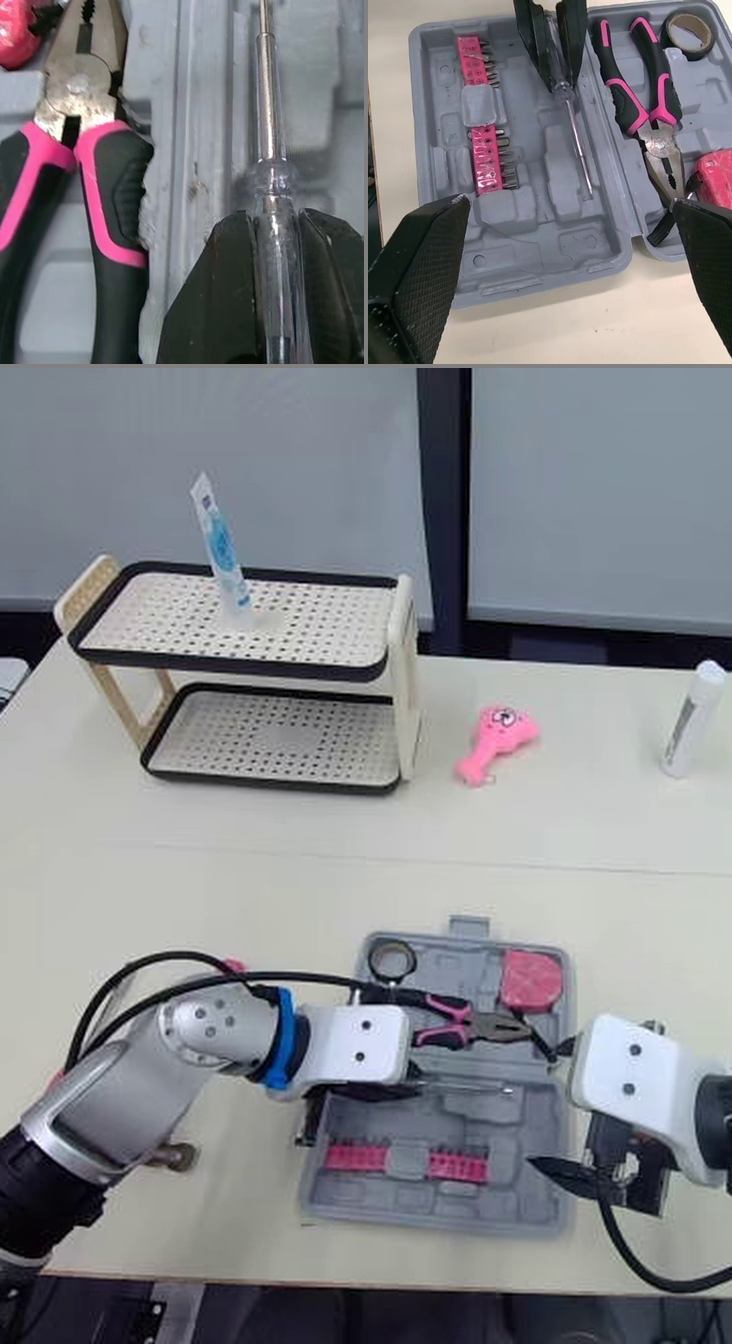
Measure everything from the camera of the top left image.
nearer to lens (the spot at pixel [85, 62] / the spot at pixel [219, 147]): the spot at pixel [219, 147]
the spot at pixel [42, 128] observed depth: 13.0 cm
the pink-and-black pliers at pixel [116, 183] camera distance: 11.8 cm
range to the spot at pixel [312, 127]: 10.8 cm
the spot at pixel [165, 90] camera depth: 12.0 cm
